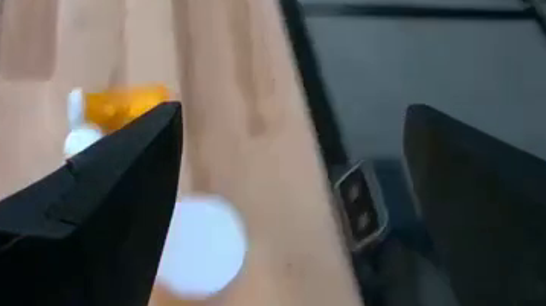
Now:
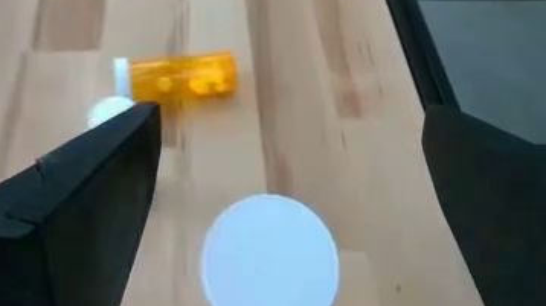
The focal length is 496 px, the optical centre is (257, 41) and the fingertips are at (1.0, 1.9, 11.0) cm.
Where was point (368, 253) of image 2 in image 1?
[267, 240]
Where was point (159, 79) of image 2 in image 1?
[105, 107]
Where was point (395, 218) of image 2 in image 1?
[289, 214]
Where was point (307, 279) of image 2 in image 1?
[215, 261]
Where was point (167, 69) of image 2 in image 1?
[112, 98]
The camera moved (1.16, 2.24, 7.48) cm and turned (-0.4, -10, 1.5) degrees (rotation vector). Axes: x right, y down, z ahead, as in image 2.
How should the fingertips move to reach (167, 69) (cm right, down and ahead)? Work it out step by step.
Match in image 1: (112, 98)
Lens distortion: small
With the camera's turn undone = (112, 98) rotated by (0.4, 10, -1.5) degrees = (204, 95)
Disparity in x = 204 − 167 = 37 px
Pixels from centre = 204 − 257 = -53 px
Depth = (focal length × move right − pixels from centre × move ahead) / disparity = (496 × 1.16 − (-53) × 7.48) / 37 = (575.36 − (-396.44)) / 37 = 971.8 / 37 = 26.3 cm
Right of the camera = (x − centre x) × depth / focal length = (167 − 257) × 26.3 / 496 = -4.8 cm
Down from the camera = (y − centre y) × depth / focal length = (69 − 41) × 26.3 / 496 = 1.5 cm
Offset = (right, down, depth) − fingertips = (-4.8, 1.5, 26.3) − (1.0, 1.9, 11.0) = (-5.8, -0.4, 15.3) cm
If I closed now, would that point be between the fingertips? no
